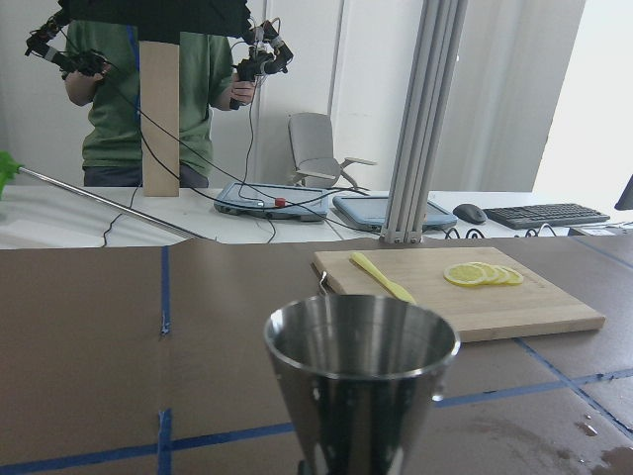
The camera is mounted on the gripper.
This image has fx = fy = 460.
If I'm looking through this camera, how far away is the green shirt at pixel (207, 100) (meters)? 1.572 m.
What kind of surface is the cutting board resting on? It's resting on a brown tabletop marked with strips of blue tape.
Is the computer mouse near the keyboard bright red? No, it's black.
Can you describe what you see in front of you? A shiny metal cup is close in front of me, with a wooden cutting board holding lemon slices and a yellow utensil behind it. Further back, someone in a green top stands at a white table holding black devices with cables, and there is a grey office chair behind the table. A keyboard and mouse are off to the right.
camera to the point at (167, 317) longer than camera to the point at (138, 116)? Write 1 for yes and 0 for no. 0
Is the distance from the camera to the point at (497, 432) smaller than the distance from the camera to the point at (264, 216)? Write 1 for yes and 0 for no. 1
